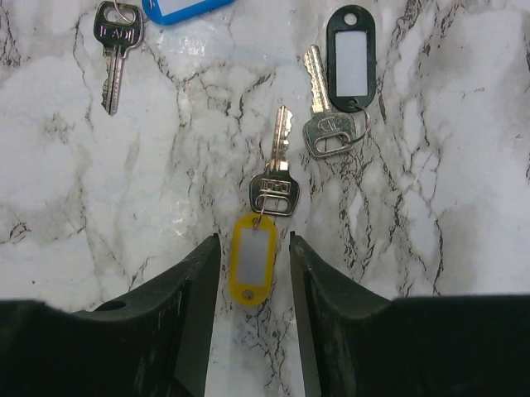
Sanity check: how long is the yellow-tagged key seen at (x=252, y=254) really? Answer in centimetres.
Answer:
4.8 centimetres.
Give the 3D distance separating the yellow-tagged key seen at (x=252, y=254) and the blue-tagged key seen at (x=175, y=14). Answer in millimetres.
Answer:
121 millimetres.
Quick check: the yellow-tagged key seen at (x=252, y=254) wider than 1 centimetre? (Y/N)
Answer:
Y.
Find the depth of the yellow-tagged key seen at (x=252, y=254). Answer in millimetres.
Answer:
167 millimetres.
